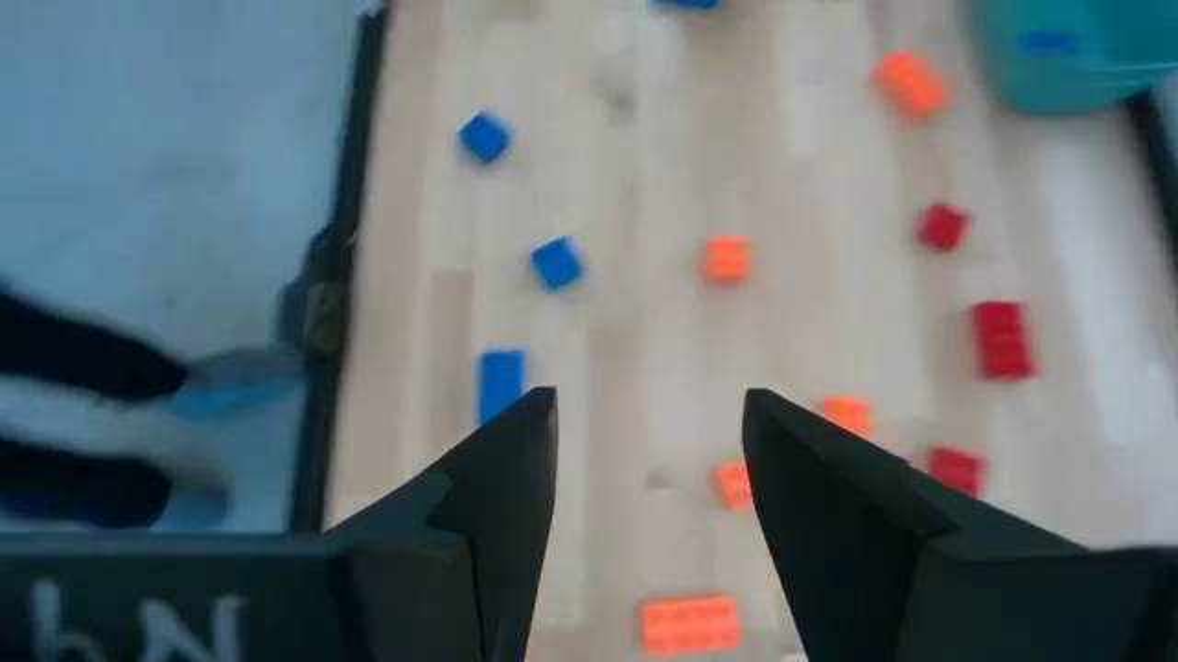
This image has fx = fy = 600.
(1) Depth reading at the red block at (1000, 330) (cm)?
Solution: 49 centimeters
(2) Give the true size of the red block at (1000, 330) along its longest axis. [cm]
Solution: 6 centimeters
